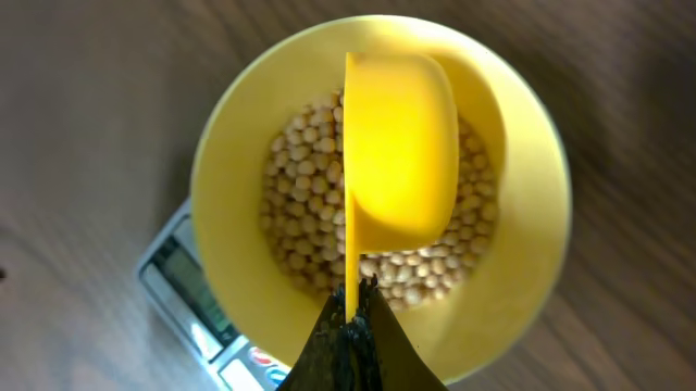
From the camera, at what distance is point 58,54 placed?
23.7 cm

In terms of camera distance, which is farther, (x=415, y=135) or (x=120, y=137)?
(x=120, y=137)

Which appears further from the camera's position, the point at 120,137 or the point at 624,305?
the point at 120,137

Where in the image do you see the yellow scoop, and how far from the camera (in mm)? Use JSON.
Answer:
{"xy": [397, 141], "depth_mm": 90}

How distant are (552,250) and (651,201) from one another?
0.361 ft

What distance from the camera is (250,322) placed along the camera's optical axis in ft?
0.404

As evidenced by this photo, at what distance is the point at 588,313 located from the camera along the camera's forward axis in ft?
0.571

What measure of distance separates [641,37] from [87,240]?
339 millimetres

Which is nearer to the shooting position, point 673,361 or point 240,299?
point 240,299

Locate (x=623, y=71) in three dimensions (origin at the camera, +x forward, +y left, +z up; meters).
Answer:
(0.171, -0.136, 0.060)

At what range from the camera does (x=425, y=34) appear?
109 mm

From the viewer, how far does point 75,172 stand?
235 mm

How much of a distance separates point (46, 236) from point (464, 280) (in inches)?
10.70

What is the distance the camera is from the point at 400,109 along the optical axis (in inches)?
3.58

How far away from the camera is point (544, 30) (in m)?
0.178

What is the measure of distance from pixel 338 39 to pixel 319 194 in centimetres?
6.1

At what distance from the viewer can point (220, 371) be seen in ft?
0.644

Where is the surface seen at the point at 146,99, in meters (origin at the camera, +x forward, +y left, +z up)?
(0.223, 0.127, 0.060)
